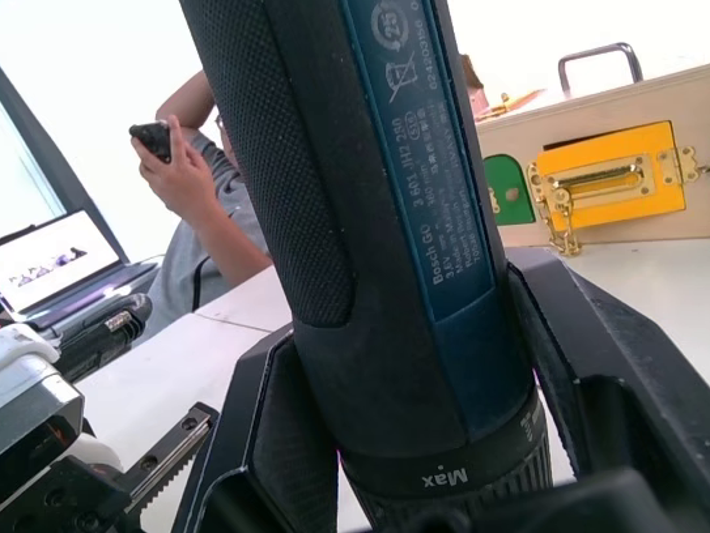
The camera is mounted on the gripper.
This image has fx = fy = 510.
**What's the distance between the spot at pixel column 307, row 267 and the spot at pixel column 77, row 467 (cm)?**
Around 10.7 cm, point to point.

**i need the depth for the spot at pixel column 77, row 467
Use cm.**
About 13.4 cm from the camera.

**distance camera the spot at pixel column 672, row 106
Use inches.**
Roughly 13.5 in from the viewpoint.

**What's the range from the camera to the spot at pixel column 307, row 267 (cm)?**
6.7 cm or so.

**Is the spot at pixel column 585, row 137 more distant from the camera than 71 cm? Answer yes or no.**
no

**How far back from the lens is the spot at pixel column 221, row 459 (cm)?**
It's about 6.3 cm away.

